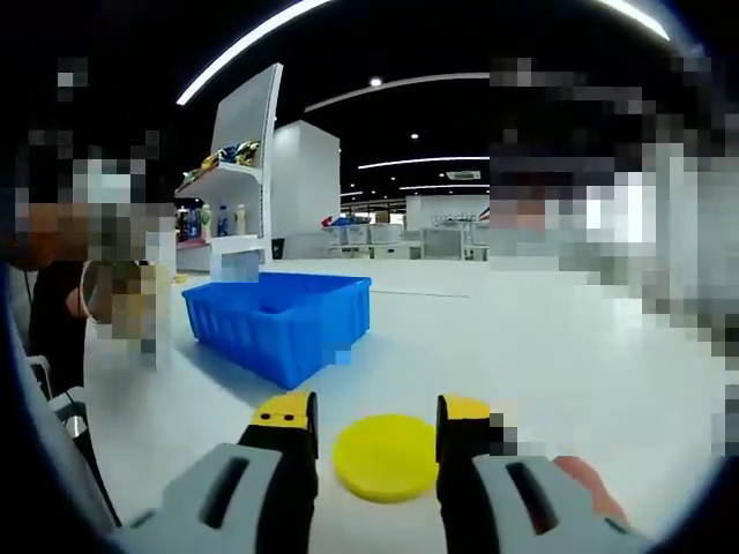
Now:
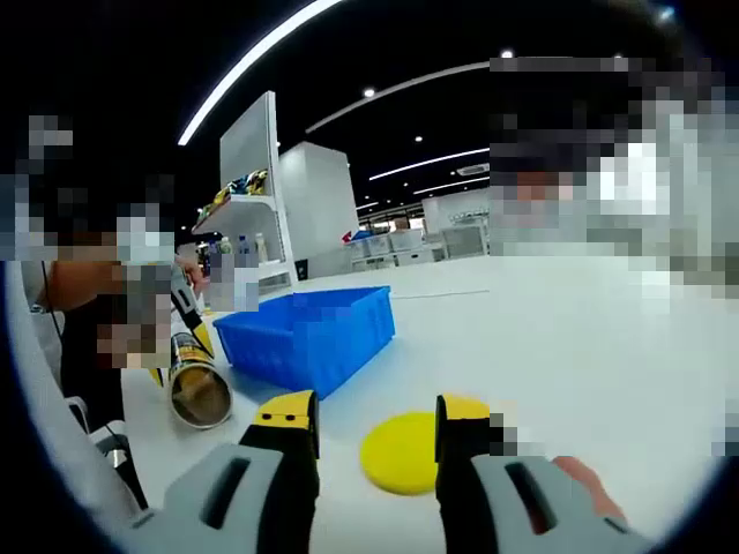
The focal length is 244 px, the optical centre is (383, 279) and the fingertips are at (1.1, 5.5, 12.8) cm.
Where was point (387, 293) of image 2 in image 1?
[368, 285]
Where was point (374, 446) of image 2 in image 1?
[348, 445]
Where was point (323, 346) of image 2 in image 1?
[302, 331]
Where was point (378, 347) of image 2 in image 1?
[352, 340]
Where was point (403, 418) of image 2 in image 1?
[380, 418]
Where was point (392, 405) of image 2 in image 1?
[367, 403]
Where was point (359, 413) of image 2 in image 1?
[331, 409]
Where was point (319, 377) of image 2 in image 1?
[291, 366]
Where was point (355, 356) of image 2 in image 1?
[330, 347]
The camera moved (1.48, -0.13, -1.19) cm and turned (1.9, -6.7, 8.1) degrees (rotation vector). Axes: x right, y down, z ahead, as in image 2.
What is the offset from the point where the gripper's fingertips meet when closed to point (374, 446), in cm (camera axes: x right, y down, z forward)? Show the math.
In image 1: (348, 445)
Lens distortion: significant, but it mostly cancels in the depth
Corrected for the turn = (348, 445) rotated by (-1.9, 6.7, -8.1) degrees = (401, 458)
Shift in x = 401 - 374 = 27 px
Pixels from centre = 401 - 383 = 18 px
Depth = (focal length * move right - pixels from centre * move ahead) / shift = (244 * 1.48 - 18 * (-1.19)) / 27 = (361.12 - (-21.42)) / 27 = 382.54 / 27 = 14.2 cm
Right of the camera: about -0.6 cm
Down from the camera: about 11.7 cm
From the fingertips = (right, down, depth) - fingertips = (-0.6, 11.7, 14.2) - (1.1, 5.5, 12.8) = (-1.7, 6.2, 1.4) cm
Between the fingers? no
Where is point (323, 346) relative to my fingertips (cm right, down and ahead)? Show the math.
In image 1: (302, 331)
Lens distortion: too large to triangulate
Estimated depth: about 21.2 cm
Right of the camera: about -5.4 cm
Down from the camera: about 6.1 cm
From the fingertips = (right, down, depth) - fingertips = (-5.4, 6.1, 21.2) - (1.1, 5.5, 12.8) = (-6.5, 0.6, 8.4) cm
Between the fingers? no
